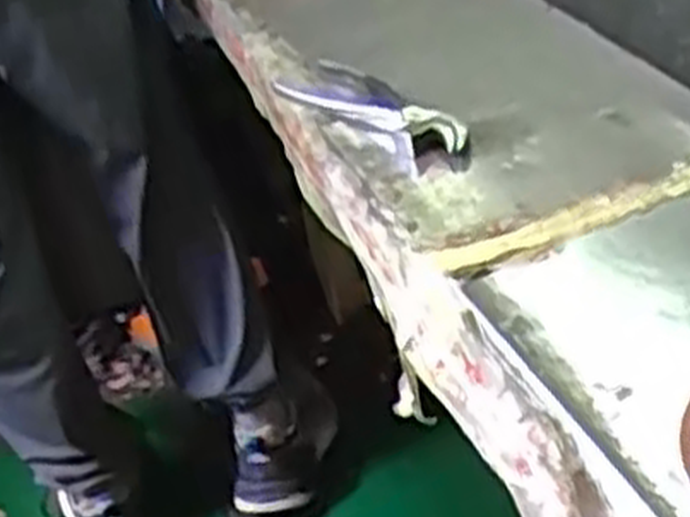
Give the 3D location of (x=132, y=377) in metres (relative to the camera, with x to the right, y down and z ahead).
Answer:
(-0.315, 0.177, 1.823)

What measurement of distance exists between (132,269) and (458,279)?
80.5cm

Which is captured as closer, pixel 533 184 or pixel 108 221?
pixel 533 184

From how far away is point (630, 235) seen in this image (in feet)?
2.072

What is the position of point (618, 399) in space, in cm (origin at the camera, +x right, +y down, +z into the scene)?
(12.6, 6.5, 55.1)

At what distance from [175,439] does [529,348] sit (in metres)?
0.917

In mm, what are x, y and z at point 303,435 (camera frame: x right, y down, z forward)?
(-48, 206, 1408)

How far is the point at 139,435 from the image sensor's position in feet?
4.691

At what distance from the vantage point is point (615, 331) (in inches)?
23.12

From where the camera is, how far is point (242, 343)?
1.345 m

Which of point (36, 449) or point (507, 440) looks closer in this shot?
point (507, 440)

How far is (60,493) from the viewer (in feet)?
4.609

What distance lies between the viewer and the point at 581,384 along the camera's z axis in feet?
1.840

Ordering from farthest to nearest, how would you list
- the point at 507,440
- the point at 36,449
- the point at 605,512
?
the point at 36,449 → the point at 507,440 → the point at 605,512

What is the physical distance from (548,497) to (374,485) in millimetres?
893

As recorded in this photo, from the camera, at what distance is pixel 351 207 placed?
740 mm

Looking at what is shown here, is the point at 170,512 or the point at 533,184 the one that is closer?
the point at 533,184

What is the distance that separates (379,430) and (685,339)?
2.755ft

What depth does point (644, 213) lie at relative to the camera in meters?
0.656

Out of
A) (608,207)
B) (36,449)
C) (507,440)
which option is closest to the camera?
(507,440)

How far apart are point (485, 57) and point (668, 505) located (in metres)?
0.588

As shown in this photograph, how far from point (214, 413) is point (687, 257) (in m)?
0.883

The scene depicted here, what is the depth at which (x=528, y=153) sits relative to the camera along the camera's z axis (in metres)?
0.733
